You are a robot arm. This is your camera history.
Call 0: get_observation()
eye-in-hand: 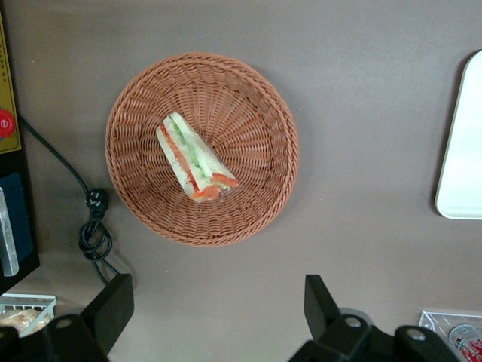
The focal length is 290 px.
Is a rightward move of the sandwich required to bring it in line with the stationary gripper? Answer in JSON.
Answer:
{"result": true}
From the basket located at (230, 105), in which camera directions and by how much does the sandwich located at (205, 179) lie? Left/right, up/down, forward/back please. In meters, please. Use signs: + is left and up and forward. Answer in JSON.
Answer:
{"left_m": 0.029, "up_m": -0.117, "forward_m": -0.075}
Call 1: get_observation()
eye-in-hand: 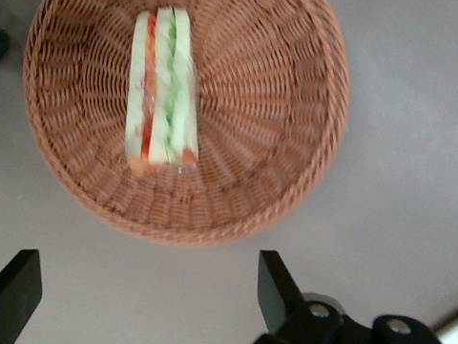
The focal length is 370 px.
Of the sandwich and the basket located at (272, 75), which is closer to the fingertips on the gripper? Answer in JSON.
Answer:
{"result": "sandwich"}
